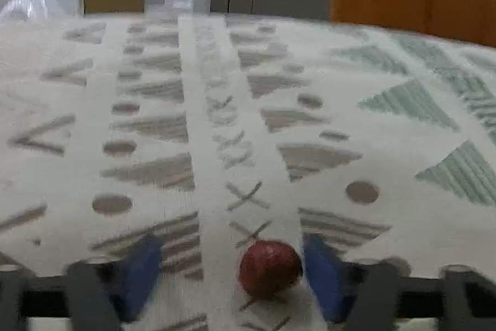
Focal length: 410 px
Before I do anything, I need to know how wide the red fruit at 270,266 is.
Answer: Around 2.6 cm
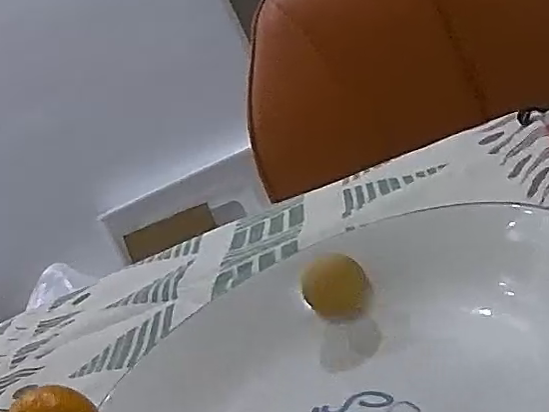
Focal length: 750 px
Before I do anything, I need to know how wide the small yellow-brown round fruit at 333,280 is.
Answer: Around 3.0 cm
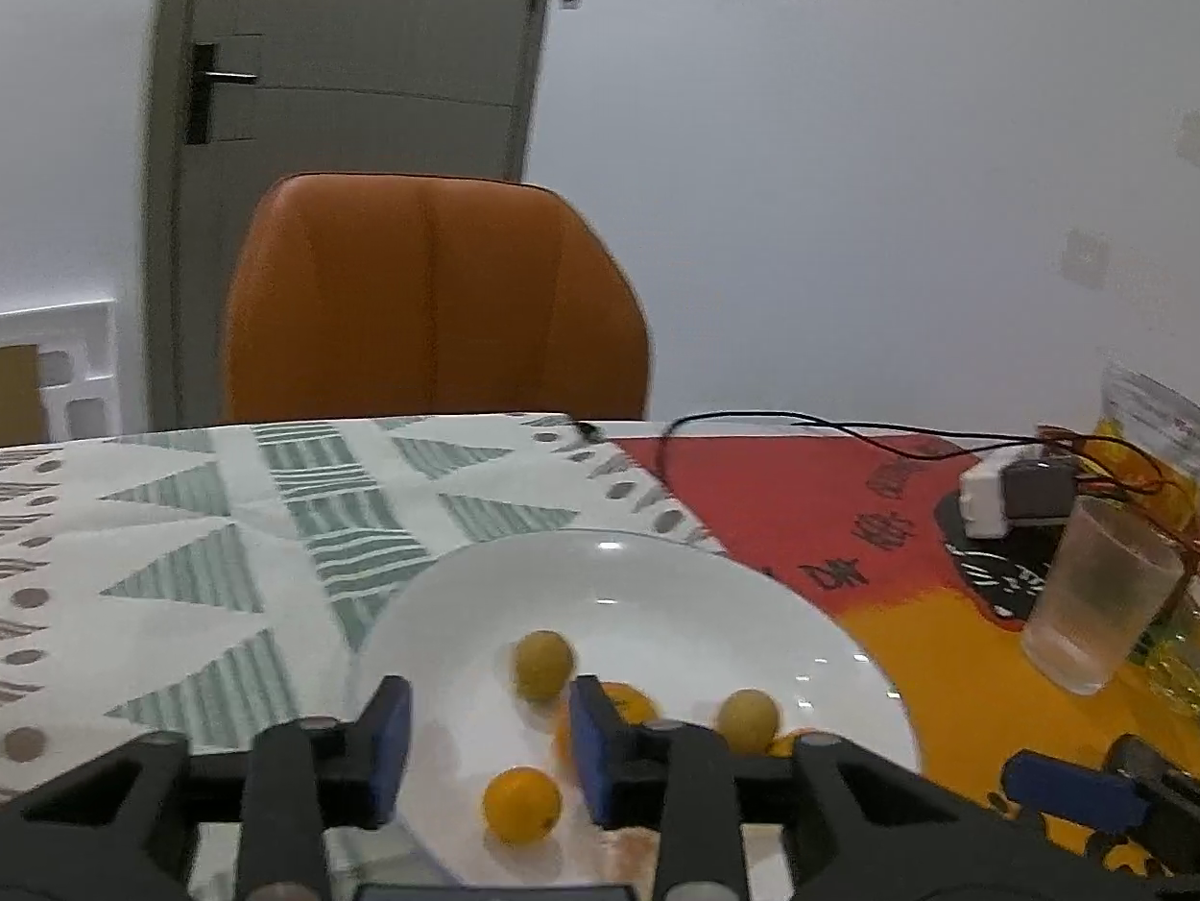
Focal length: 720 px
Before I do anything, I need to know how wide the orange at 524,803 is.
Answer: Around 2.4 cm
